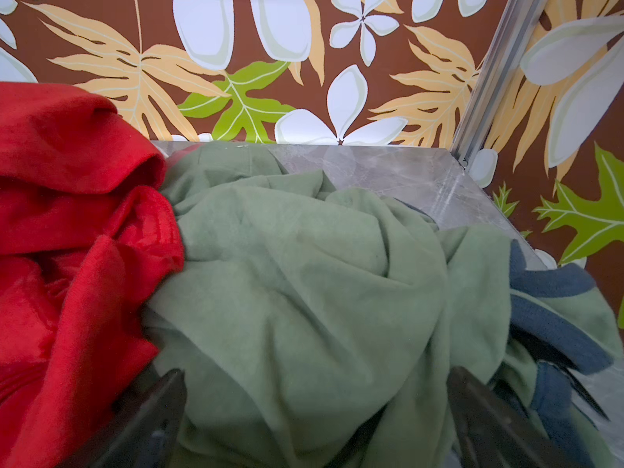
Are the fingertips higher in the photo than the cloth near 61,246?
no
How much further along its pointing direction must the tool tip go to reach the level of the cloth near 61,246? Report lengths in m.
0.041 m
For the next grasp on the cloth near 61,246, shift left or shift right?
left
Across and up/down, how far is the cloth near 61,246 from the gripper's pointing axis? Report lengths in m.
0.111 m left, 0.030 m up
